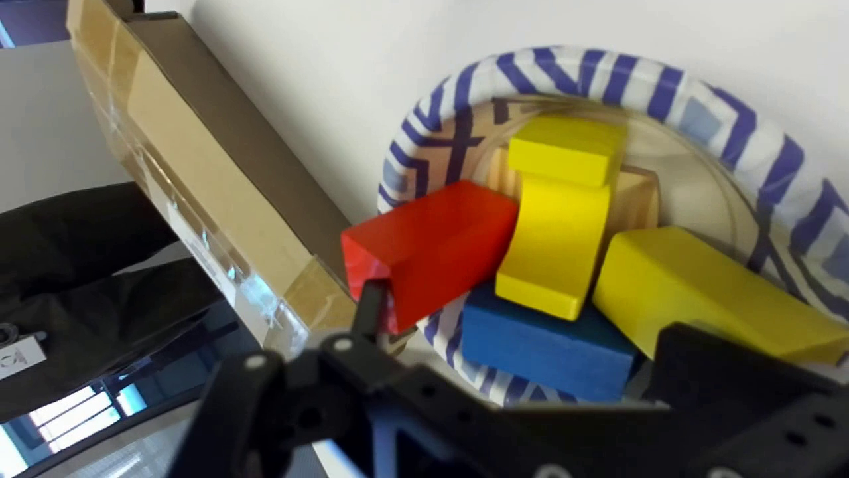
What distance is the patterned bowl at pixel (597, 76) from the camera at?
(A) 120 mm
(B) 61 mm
(A)

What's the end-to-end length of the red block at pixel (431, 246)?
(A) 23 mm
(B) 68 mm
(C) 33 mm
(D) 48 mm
(B)

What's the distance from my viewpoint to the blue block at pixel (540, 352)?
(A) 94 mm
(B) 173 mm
(B)

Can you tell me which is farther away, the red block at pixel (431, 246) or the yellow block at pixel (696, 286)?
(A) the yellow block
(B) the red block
(B)

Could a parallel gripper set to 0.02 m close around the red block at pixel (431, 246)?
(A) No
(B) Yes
(A)

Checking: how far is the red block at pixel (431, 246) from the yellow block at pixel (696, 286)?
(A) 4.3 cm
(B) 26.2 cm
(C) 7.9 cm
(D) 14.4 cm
(C)

